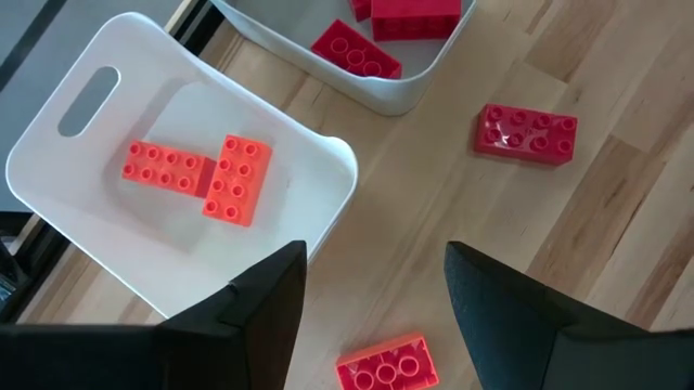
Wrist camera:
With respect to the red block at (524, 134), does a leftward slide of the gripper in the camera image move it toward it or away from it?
away from it
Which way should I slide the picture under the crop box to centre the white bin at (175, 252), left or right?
right
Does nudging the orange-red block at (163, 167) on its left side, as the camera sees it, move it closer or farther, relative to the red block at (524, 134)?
closer
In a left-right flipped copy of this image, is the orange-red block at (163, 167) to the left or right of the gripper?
right
